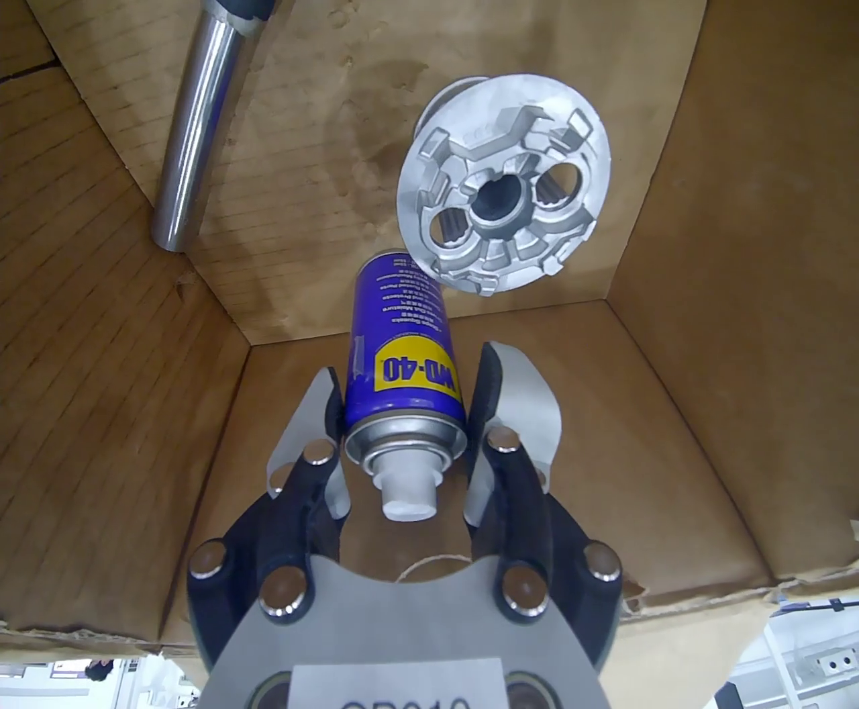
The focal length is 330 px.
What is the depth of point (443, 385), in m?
0.11
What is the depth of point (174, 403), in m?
0.15
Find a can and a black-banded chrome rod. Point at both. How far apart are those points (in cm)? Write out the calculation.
Can: pixel (404, 395), depth ~ 10.1 cm
Black-banded chrome rod: pixel (228, 28), depth ~ 9.1 cm
Difference across the image ~ 12.8 cm
Depth difference = 10.1 - 9.1 = 1.0 cm
Straight-line distance = sqrt(difference across the image**2 + depth difference**2) = sqrt(12.8**2 + 1.0**2) = 12.8 cm
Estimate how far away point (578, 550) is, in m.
0.07
